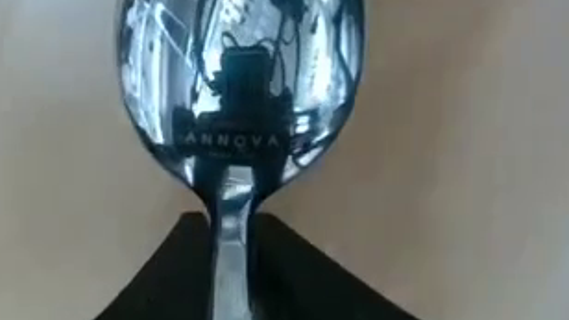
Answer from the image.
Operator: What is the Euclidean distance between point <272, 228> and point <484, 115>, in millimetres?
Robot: 52 mm.
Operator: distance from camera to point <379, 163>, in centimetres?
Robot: 12.6 cm.
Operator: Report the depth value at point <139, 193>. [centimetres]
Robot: 12.3 cm.
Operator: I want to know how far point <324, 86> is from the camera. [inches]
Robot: 3.9 in.
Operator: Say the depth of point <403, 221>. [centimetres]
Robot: 12.9 cm.
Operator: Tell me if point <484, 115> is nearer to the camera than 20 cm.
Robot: Yep.
